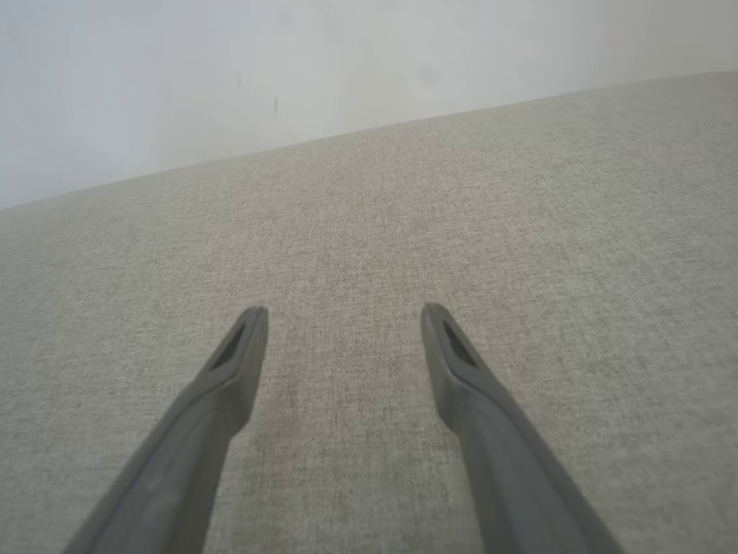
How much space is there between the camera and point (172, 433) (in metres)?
0.069

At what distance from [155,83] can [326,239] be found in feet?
1.388

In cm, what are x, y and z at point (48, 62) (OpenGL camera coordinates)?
(-37.8, 25.4, -44.6)

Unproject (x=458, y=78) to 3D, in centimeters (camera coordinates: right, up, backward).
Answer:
(10.4, 22.8, -46.0)

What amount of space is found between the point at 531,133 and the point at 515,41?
0.874 ft

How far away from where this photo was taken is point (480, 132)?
258mm

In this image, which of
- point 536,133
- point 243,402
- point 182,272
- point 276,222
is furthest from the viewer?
point 536,133

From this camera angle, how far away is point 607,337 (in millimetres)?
118

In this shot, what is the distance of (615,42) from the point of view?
17.21 inches

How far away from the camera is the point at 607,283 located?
0.441 feet

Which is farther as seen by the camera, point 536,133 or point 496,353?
point 536,133

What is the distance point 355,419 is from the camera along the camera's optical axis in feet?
0.359

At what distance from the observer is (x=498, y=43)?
440mm

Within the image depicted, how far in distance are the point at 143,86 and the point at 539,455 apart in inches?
22.13

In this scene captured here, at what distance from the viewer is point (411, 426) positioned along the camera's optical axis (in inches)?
4.16

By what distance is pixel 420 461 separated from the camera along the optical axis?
0.322 ft

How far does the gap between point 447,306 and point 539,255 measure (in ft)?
0.145

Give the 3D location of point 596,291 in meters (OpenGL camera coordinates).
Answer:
(0.078, -0.005, -0.132)

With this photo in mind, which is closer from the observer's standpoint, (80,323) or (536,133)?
(80,323)

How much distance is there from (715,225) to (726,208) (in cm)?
1.5

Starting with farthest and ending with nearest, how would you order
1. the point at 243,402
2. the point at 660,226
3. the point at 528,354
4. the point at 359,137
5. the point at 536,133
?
the point at 359,137 → the point at 536,133 → the point at 660,226 → the point at 528,354 → the point at 243,402

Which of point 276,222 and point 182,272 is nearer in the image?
point 182,272

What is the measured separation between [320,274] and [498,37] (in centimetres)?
41.3
